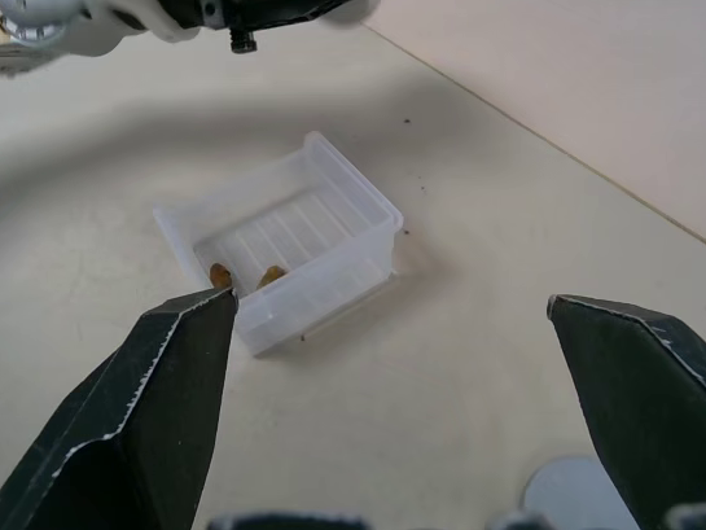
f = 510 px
camera proximity the surface at [202, 16] vs the surface at [663, 359]: the surface at [663, 359]
depth reading for the surface at [25, 261]: 30.0 cm
farther object (the surface at [303, 161] | the surface at [640, 415]): the surface at [303, 161]
